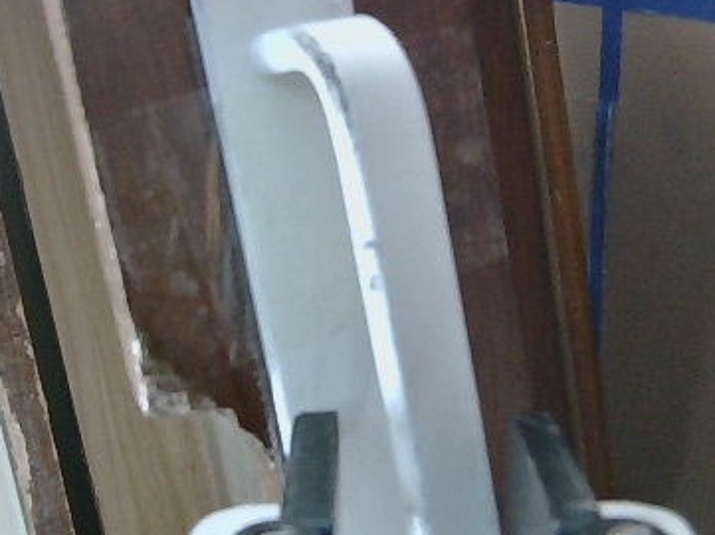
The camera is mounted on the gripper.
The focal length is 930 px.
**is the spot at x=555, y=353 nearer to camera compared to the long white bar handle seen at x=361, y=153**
no

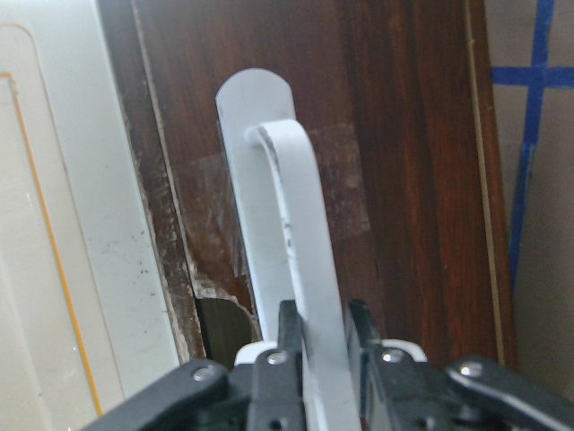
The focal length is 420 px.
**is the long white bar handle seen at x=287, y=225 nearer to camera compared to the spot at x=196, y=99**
yes

